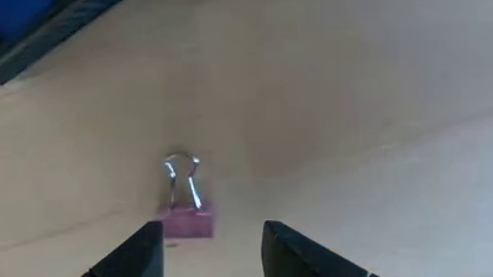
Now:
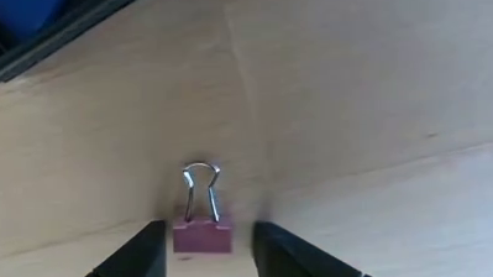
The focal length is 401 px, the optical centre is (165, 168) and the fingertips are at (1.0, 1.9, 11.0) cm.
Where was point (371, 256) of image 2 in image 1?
[345, 238]
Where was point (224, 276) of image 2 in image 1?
[209, 260]
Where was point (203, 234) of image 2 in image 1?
[186, 220]
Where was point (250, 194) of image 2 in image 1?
[226, 183]
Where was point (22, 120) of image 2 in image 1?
[19, 119]
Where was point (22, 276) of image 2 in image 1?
[26, 266]
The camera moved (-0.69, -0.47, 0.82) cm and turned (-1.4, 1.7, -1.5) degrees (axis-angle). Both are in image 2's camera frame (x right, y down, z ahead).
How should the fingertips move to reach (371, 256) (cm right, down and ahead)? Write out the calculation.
Same point in image 1: (345, 238)
Lens distortion: small
Corrected for the turn = (345, 238) rotated by (1.4, -1.7, 1.5) degrees = (328, 232)
Parallax in x = 328 - 371 = -43 px
Pixels from centre = 328 - 165 = 163 px
Depth = (focal length * move right - pixels from centre * move ahead) / parallax = (401 * (-0.69) - 163 * 0.82) / (-43) = (-276.69 - 133.66) / (-43) = -410.35 / (-43) = 9.5 cm
Right of the camera = (x - centre x) * depth / focal length = (371 - 165) * 9.5 / 401 = 4.9 cm
Down from the camera = (y - centre y) * depth / focal length = (256 - 168) * 9.5 / 401 = 2.1 cm
From the fingertips = (right, down, depth) - fingertips = (4.9, 2.1, 9.5) - (1.0, 1.9, 11.0) = (3.9, 0.2, -1.5) cm
Between the fingers? maybe
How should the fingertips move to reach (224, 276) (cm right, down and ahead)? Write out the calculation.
Same point in image 1: (209, 260)
Lens distortion: small
Corrected for the turn = (209, 260) rotated by (1.4, -1.7, 1.5) degrees = (195, 250)
Parallax in x = 195 - 224 = -29 px
Pixels from centre = 195 - 165 = 30 px
Depth = (focal length * move right - pixels from centre * move ahead) / parallax = (401 * (-0.69) - 30 * 0.82) / (-29) = (-276.69 - 24.6) / (-29) = -301.29 / (-29) = 10.4 cm
Right of the camera = (x - centre x) * depth / focal length = (224 - 165) * 10.4 / 401 = 1.5 cm
Down from the camera = (y - centre y) * depth / focal length = (276 - 168) * 10.4 / 401 = 2.8 cm
From the fingertips = (right, down, depth) - fingertips = (1.5, 2.8, 10.4) - (1.0, 1.9, 11.0) = (0.5, 0.9, -0.6) cm
Between the fingers? yes
